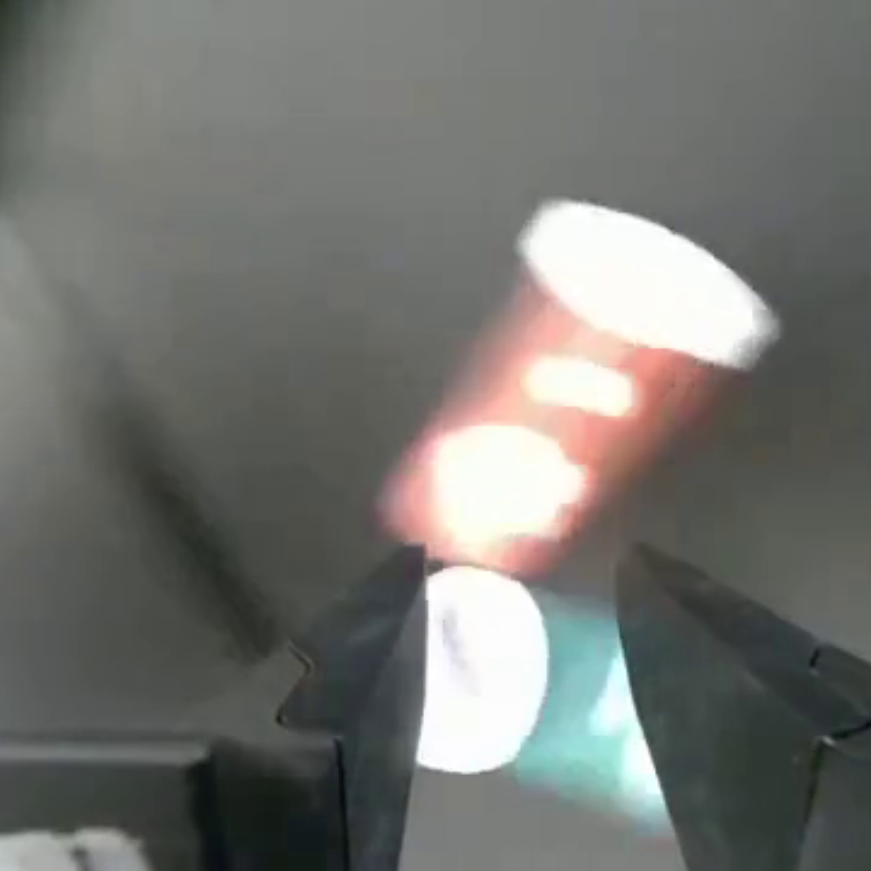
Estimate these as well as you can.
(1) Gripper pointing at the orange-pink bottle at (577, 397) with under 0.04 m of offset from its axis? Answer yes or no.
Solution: yes
